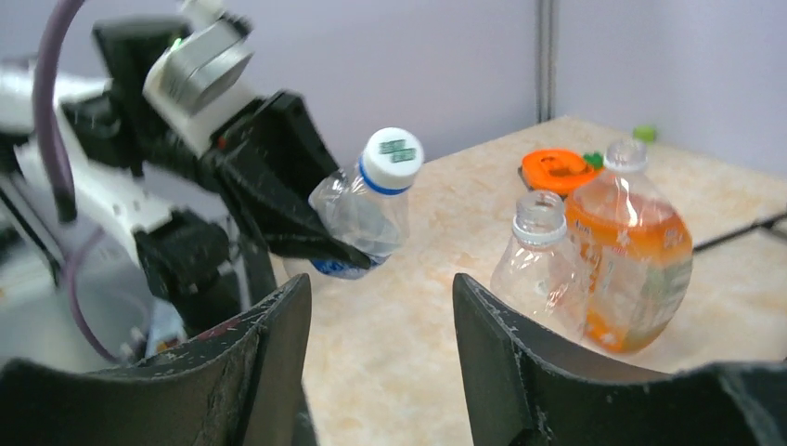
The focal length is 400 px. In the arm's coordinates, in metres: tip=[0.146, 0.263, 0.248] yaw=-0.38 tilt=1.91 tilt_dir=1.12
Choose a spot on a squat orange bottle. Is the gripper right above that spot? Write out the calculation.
Squat orange bottle: pixel (631, 260)
Going straight down, the gripper lands: below the image
Offset right in the image ~ 0.174 m
Offset up in the image ~ 0.137 m
Image right, in the arm's axes = (cos(yaw), sin(yaw)) = (cos(-0.38), sin(-0.38)) = (0.929, -0.371)
Image up, in the arm's axes = (-sin(yaw), cos(yaw)) = (0.371, 0.929)
Move = offset right * image right + offset up * image up = 0.174 * (0.929, -0.371) + 0.137 * (0.371, 0.929) = (0.212, 0.063) m
New position = tip + move = (0.146, 0.263) + (0.212, 0.063) = (0.358, 0.326) m
Length of the move = sqrt(0.212**2 + 0.063**2) = 0.221 m
Lined up (within 0.02 m)? 0.221 >= 0.02, so no
